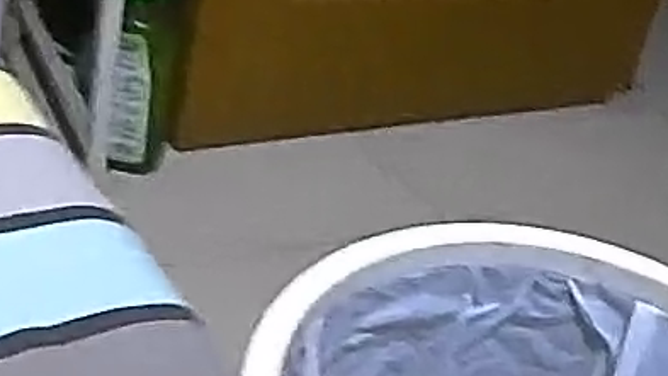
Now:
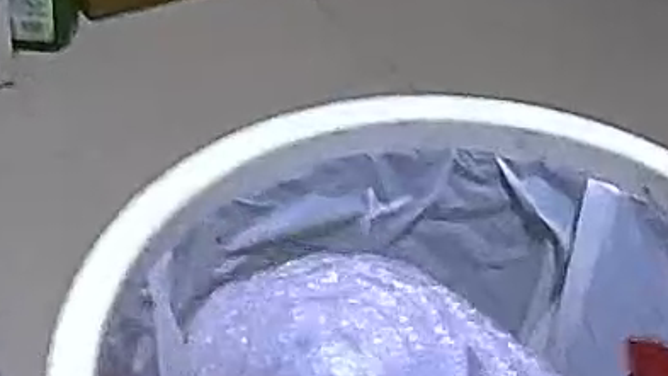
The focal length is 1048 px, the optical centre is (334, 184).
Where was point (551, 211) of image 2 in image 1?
[606, 326]
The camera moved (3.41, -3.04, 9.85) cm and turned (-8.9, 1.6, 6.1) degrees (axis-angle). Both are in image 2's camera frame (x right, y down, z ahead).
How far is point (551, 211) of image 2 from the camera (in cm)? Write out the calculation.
Match in image 1: (606, 326)
Lens distortion: too large to triangulate
Estimated depth ≈ 36.2 cm
